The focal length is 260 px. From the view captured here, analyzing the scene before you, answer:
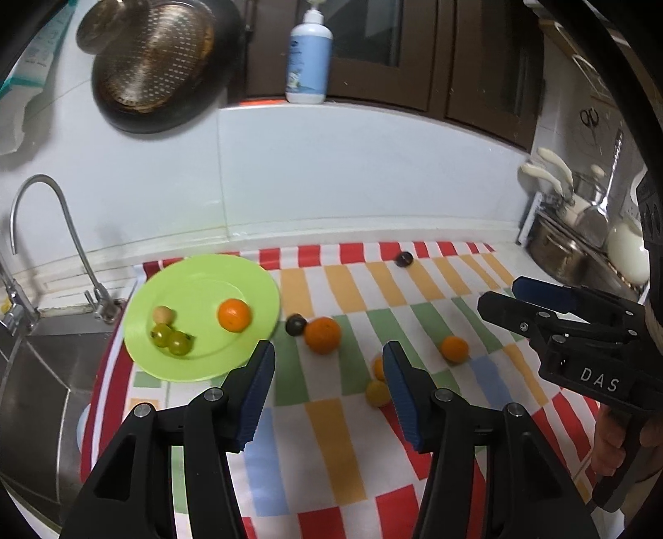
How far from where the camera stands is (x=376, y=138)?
0.345 meters

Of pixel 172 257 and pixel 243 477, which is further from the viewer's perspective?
pixel 172 257

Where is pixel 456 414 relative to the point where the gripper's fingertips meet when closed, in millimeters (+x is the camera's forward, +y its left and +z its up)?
(-67, -40, -6)

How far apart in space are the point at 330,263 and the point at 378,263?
84 mm

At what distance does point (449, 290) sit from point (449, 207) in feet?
0.619

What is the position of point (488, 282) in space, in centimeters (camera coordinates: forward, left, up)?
(41.5, -30.3, -0.1)

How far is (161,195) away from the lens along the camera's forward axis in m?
0.309

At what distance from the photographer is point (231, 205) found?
1.173 feet

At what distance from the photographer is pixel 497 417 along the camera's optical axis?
0.064 m

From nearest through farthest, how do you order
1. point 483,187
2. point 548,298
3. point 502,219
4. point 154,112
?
point 548,298
point 154,112
point 483,187
point 502,219

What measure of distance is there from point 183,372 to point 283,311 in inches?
5.88

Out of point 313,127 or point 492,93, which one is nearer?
point 313,127

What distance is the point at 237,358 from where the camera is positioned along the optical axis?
0.814 ft

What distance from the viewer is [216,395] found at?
73 millimetres

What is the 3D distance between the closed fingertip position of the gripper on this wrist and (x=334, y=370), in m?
0.149

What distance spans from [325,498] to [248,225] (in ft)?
1.240

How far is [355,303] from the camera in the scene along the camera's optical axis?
0.350m

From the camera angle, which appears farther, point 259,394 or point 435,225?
point 435,225

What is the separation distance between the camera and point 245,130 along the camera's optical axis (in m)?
0.291

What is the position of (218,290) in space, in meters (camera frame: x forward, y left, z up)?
(0.336, 0.156, -0.012)

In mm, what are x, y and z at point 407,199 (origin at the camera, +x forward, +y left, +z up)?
(431, -144, 149)

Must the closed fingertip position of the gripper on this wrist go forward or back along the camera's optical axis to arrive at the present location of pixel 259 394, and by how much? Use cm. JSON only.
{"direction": "back", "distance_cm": 4.1}

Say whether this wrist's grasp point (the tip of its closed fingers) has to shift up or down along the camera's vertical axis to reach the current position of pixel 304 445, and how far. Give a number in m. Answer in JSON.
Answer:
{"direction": "down", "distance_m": 0.114}

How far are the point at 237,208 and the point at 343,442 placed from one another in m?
0.343

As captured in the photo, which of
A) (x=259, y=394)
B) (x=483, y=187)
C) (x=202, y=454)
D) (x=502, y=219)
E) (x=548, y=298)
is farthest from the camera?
(x=502, y=219)

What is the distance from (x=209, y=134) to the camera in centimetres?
27.9

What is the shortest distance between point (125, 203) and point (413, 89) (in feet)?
1.747
